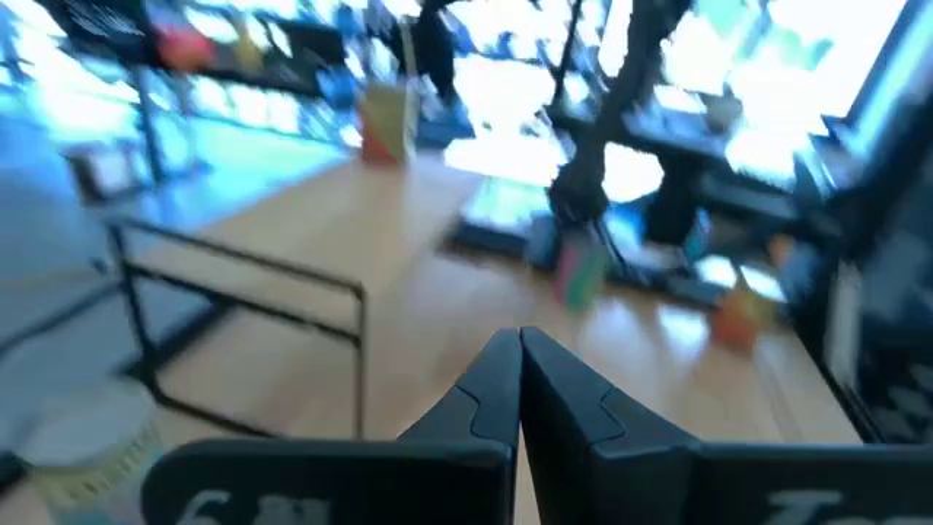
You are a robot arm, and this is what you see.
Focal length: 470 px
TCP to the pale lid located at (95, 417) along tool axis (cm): 14.9
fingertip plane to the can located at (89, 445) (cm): 12.7
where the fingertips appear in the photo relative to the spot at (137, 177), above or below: below
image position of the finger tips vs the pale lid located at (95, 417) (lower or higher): higher
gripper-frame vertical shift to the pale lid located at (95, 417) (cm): down: 13.6
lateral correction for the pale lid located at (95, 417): left
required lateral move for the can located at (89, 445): left
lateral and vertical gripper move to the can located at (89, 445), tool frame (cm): left: 23.7 and down: 13.8
